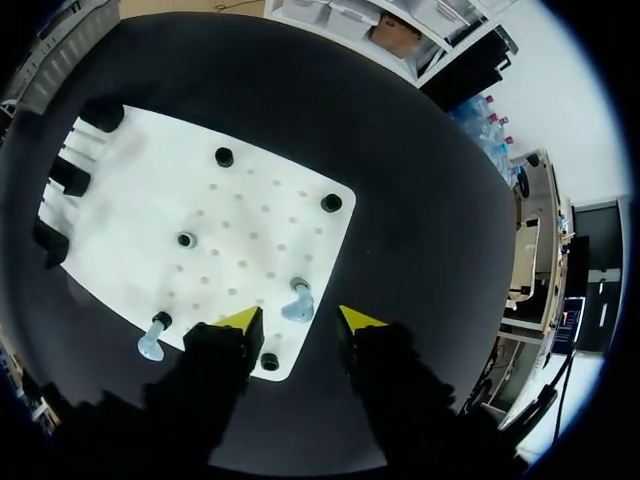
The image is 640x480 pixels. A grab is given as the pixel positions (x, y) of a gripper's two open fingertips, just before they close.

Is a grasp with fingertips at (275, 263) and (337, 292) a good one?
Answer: No

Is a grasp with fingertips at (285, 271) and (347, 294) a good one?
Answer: No

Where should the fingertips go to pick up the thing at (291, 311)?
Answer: [[269, 283], [319, 308]]

